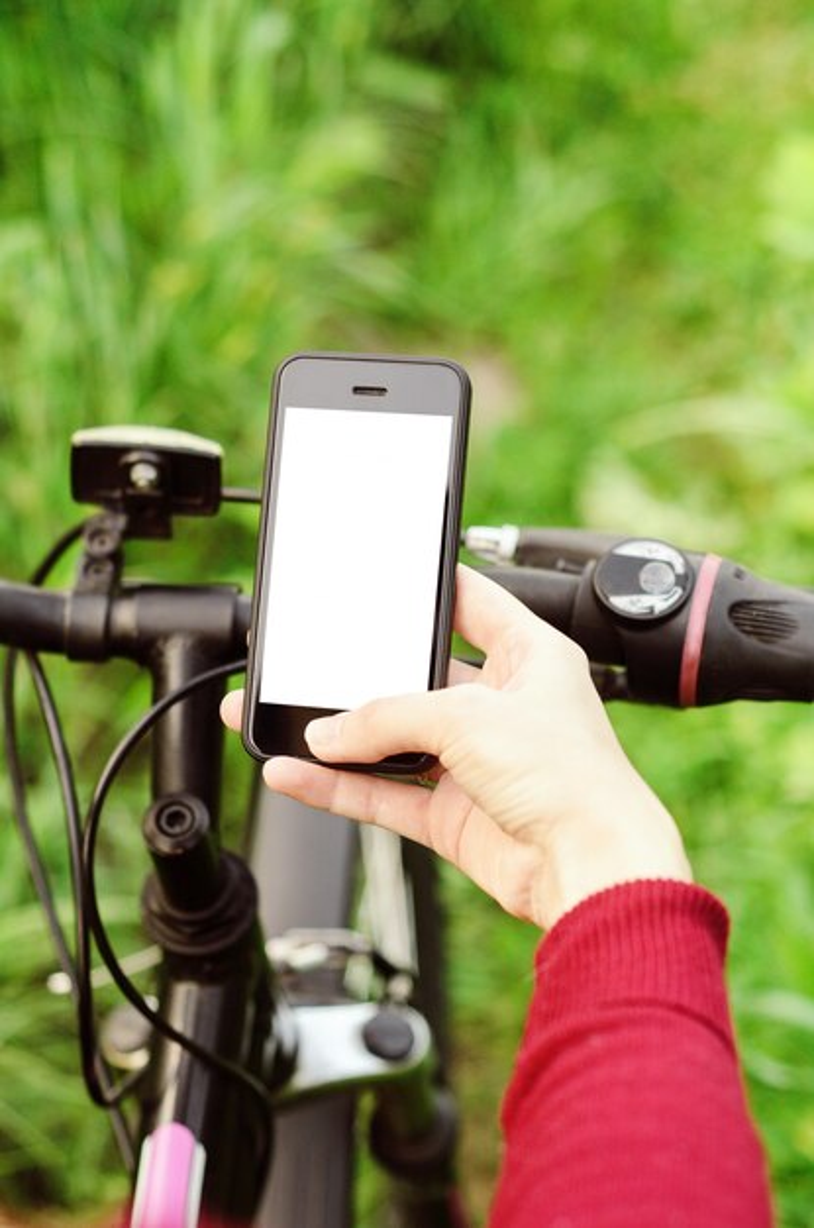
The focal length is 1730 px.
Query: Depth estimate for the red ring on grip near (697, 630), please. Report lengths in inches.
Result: about 19.9 inches
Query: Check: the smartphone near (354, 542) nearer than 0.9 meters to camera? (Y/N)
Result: Y
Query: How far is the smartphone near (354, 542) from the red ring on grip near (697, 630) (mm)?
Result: about 104 millimeters
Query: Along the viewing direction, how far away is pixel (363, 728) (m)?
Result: about 0.495 meters
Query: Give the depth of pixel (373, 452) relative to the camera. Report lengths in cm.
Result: about 51.7 centimeters
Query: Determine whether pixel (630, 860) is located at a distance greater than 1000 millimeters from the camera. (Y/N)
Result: N
